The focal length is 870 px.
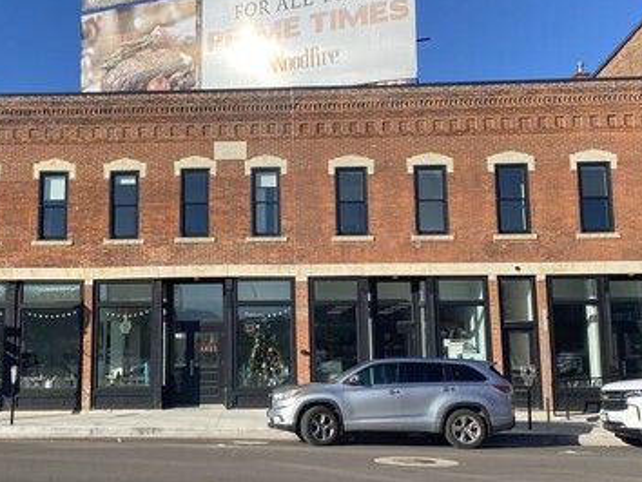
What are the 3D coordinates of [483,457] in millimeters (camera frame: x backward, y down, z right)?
(-15057, 3638, 2699)

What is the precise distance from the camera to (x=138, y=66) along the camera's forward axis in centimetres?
2702

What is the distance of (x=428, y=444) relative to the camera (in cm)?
1725

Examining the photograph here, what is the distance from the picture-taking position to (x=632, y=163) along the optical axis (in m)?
24.0

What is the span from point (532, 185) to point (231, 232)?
8141mm

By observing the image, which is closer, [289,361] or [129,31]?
[289,361]

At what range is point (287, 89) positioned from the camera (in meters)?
23.7

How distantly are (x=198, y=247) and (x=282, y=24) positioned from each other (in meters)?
7.63

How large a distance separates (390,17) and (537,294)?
8893 mm

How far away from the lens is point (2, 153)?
75.8 ft

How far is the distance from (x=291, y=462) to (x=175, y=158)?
1183 centimetres

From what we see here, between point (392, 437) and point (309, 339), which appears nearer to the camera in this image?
point (392, 437)

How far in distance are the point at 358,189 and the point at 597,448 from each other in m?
9.40

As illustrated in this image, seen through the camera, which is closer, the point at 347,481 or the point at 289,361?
the point at 347,481

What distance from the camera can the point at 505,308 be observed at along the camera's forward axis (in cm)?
2358

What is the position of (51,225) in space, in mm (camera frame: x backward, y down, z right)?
(-23209, -421, -7394)

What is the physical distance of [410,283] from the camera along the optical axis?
2370cm

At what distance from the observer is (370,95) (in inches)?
935

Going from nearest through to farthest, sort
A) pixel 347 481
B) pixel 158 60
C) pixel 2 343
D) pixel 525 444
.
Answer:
pixel 347 481
pixel 525 444
pixel 2 343
pixel 158 60

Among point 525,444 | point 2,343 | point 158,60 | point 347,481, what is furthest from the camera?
point 158,60

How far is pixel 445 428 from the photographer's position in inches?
652

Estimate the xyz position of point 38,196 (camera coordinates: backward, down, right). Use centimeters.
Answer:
(-2307, -122, -771)

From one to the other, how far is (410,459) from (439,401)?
2032 mm
